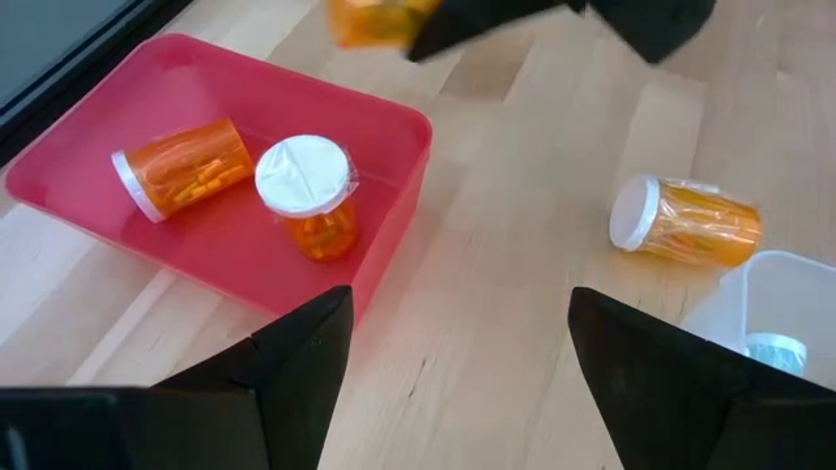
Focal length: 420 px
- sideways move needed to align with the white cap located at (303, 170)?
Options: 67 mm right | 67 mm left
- 67 mm left
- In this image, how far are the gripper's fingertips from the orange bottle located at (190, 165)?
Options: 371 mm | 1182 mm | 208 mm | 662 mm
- 208 mm
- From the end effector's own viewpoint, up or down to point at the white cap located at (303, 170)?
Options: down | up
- up
